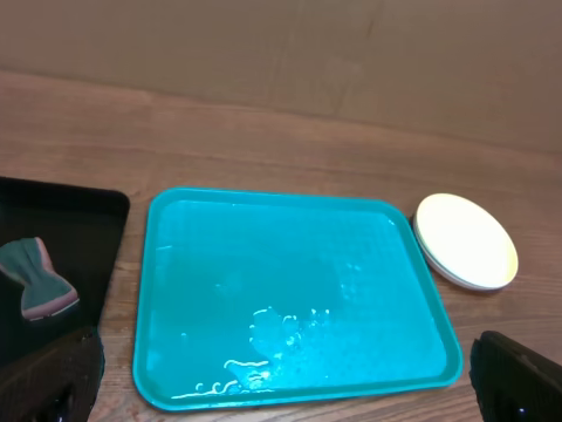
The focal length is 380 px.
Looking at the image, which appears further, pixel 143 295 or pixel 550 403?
pixel 143 295

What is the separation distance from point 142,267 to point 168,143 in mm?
250

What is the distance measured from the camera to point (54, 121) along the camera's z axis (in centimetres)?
60.6

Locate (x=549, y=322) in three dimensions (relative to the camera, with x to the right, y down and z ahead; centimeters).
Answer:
(42.7, 17.8, 58.9)

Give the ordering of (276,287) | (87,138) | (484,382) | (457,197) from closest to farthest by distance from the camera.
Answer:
(484,382) → (276,287) → (87,138) → (457,197)

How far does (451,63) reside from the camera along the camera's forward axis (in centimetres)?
74.1

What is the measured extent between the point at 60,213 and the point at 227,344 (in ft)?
0.91

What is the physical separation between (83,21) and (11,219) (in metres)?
0.35

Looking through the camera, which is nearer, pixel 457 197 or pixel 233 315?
pixel 233 315

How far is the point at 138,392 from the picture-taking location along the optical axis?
1.285 ft

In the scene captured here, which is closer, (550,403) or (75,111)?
(550,403)

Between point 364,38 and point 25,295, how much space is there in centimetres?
64.8

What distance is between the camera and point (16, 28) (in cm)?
61.6

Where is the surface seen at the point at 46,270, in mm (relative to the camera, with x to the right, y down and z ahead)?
(-260, 66, 424)

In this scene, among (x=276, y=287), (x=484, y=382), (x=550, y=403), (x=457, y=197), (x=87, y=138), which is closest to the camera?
(x=550, y=403)

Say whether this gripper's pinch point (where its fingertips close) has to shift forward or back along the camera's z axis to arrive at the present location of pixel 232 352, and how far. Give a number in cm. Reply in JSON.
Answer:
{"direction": "forward", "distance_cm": 34.6}

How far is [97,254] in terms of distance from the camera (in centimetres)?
47.7

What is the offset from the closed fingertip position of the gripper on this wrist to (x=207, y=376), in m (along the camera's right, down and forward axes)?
(-0.081, 0.148, 0.322)

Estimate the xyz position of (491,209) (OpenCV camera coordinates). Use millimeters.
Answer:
(417, -3, 742)

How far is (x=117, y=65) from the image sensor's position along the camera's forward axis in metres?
0.68

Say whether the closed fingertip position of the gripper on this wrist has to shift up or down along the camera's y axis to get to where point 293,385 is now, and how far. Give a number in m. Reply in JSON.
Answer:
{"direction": "down", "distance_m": 0.165}

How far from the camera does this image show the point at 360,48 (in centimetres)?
70.0

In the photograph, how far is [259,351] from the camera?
44.9 centimetres

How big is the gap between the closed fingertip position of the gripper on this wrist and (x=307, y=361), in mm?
390

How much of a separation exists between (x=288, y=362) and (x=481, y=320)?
313 millimetres

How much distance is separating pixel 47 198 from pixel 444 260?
1.896ft

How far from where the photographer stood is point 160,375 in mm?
406
